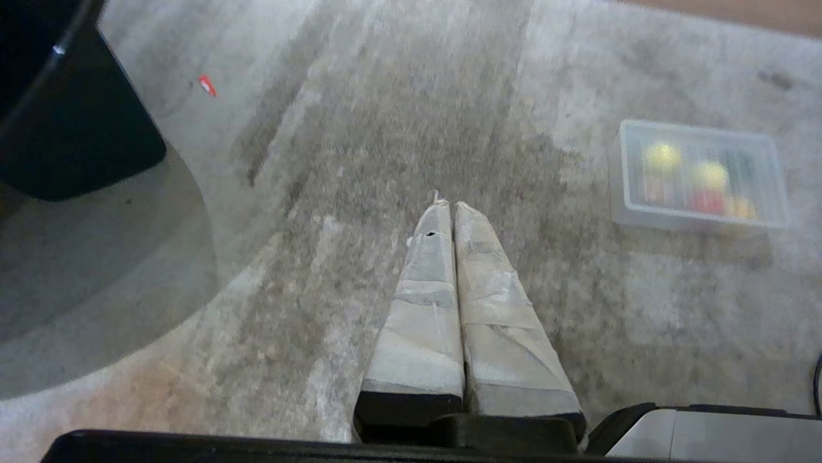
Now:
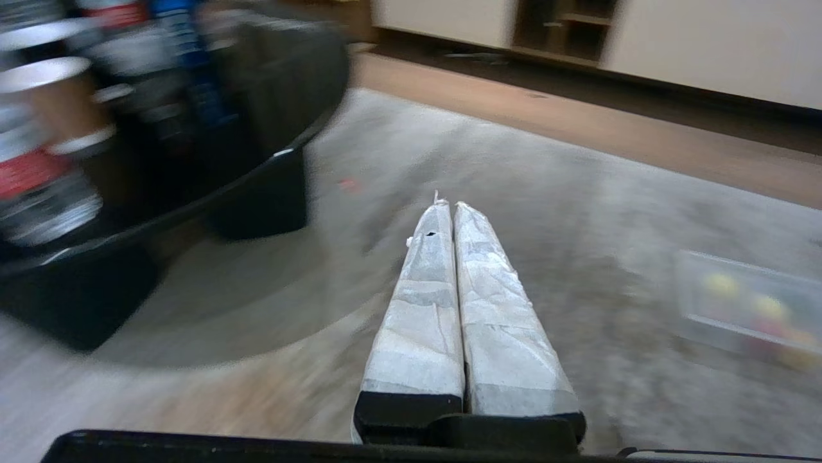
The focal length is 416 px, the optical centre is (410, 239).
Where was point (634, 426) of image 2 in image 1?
[573, 337]
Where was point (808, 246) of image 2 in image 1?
[752, 83]
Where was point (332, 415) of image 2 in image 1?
[246, 400]
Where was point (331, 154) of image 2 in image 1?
[179, 37]
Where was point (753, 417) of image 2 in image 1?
[686, 299]
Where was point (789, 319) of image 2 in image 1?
[730, 186]
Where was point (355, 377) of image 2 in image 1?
[266, 346]
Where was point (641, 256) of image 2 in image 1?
[576, 128]
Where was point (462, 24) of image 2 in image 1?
out of view
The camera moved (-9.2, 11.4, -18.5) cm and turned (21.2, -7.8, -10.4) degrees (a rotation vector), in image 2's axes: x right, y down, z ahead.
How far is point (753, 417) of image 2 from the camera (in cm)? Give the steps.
Same point in image 1: (686, 299)
Lens distortion: small
Corrected for the turn = (686, 299) rotated by (-21.2, 7.8, 10.4) degrees = (800, 567)
Parallax in y = 567 - 417 = 150 px
Pixels from centre = 567 - 239 = 328 px
Depth = (focal length * move down - pixels from centre * move ahead) / parallax = (416 * 11.4 - 328 * (-18.5)) / 150 = (4742.4 - (-6068)) / 150 = 10810.4 / 150 = 72.1 cm
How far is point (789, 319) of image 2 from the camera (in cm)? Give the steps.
Same point in image 1: (730, 186)
Lens distortion: small
Corrected for the turn = (730, 186) rotated by (-21.2, 7.8, 10.4) degrees = (843, 422)
Parallax in y = 422 - 319 = 103 px
Pixels from centre = 422 - 239 = 183 px
Depth = (focal length * move down - pixels from centre * move ahead) / parallax = (416 * 11.4 - 183 * (-18.5)) / 103 = (4742.4 - (-3385.5)) / 103 = 8127.9 / 103 = 78.9 cm
